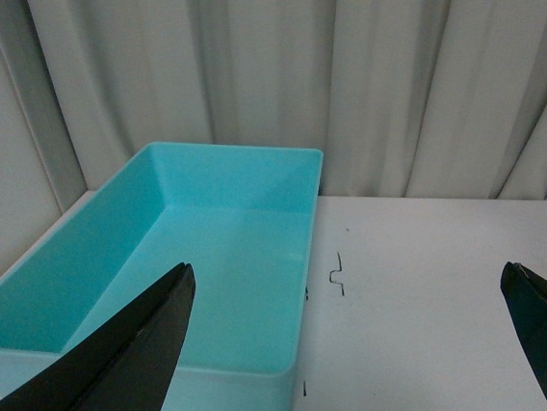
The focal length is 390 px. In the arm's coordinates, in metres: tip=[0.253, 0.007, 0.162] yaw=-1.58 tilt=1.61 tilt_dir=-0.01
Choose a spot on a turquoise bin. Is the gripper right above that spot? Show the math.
Turquoise bin: at (242, 154)
Going straight down, the gripper lands: below the picture
Offset right in the picture ≈ -0.093 m
Offset up in the picture ≈ 0.388 m
Picture right, in the arm's axes = (cos(yaw), sin(yaw)) = (cos(-1.58), sin(-1.58)) = (-0.009, -1.000)
Picture up, in the arm's axes = (-sin(yaw), cos(yaw)) = (1.000, -0.009)
Move = offset right × picture right + offset up × picture up = -0.093 × (-0.009, -1.000) + 0.388 × (1.000, -0.009) = (0.389, 0.090) m
Goal = tip + move = (0.253, 0.007) + (0.389, 0.090) = (0.642, 0.097) m
Distance to move = √(0.389² + 0.090²) = 0.399 m
Lined up (within 0.02 m)? 0.399 ≥ 0.02, so no
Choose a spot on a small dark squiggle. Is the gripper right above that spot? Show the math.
Small dark squiggle: at (337, 275)
Going straight down, the gripper lands: below the picture
Offset right in the picture ≈ 0.032 m
Offset up in the picture ≈ 0.271 m
Picture right, in the arm's axes = (cos(yaw), sin(yaw)) = (cos(-1.58), sin(-1.58)) = (-0.009, -1.000)
Picture up, in the arm's axes = (-sin(yaw), cos(yaw)) = (1.000, -0.009)
Move = offset right × picture right + offset up × picture up = 0.032 × (-0.009, -1.000) + 0.271 × (1.000, -0.009) = (0.271, -0.034) m
Goal = tip + move = (0.253, 0.007) + (0.271, -0.034) = (0.524, -0.027) m
Distance to move = √(0.271² + (-0.034)²) = 0.273 m
Lined up (within 0.02 m)? 0.273 ≥ 0.02, so no
